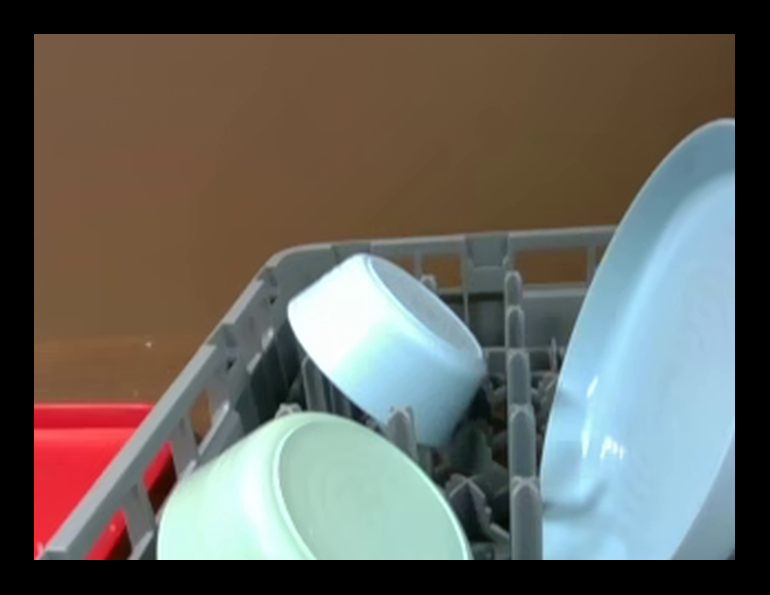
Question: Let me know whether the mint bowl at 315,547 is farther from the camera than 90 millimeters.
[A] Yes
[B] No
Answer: A

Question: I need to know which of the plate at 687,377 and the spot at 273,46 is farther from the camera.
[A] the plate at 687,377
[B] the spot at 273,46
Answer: B

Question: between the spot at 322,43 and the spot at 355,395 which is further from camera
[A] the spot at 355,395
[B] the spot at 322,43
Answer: B

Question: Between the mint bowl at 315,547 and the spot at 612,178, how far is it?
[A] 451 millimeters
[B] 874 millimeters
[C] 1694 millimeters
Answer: A

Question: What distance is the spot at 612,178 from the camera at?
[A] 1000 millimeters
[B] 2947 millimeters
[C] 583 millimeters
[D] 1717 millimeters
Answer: C

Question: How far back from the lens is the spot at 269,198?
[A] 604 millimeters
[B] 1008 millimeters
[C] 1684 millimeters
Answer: A

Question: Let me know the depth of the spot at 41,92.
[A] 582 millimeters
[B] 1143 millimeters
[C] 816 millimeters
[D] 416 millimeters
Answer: A

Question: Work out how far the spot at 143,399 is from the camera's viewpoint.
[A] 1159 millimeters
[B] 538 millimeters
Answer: B

